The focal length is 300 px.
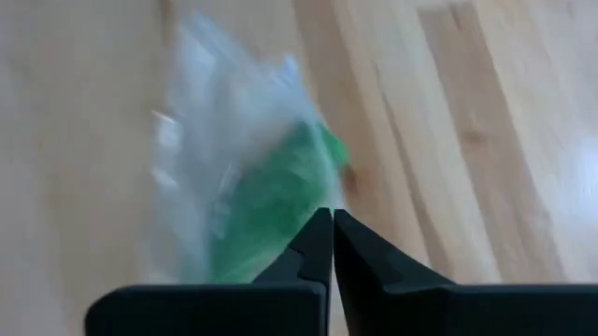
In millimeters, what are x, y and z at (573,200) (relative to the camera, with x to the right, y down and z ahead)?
(185, 21, 206)

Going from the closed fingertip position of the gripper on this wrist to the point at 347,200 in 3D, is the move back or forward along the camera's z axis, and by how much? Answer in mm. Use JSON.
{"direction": "forward", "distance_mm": 85}

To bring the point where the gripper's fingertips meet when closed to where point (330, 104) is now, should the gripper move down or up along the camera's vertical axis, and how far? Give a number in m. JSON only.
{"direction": "up", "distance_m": 0.062}

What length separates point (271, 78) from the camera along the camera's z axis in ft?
0.656

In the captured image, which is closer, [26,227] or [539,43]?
[26,227]

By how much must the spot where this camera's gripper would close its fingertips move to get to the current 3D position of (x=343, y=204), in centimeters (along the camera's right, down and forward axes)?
(1.5, 0.4, 8.4)

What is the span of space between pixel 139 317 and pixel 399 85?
0.204m

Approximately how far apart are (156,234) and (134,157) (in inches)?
1.98

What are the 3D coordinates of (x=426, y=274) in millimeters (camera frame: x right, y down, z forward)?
(25, 22, 61)

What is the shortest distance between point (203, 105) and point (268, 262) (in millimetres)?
108

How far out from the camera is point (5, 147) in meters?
0.183

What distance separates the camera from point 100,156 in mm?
186

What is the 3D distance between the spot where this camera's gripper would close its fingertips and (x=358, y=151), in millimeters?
98

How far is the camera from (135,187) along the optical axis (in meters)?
0.186

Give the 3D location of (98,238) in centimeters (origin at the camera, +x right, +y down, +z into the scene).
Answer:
(-12.3, 4.2, 18.0)

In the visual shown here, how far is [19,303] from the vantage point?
0.173m

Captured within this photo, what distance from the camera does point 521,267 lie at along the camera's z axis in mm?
198

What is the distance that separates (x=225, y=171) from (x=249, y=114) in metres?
0.040

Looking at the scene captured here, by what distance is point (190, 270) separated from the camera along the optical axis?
0.597 feet

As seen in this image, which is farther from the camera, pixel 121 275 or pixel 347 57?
pixel 347 57

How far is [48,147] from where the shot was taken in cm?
18.5

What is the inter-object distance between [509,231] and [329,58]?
0.548 feet

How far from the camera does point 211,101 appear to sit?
195 mm

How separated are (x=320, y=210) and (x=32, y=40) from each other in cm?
22.2
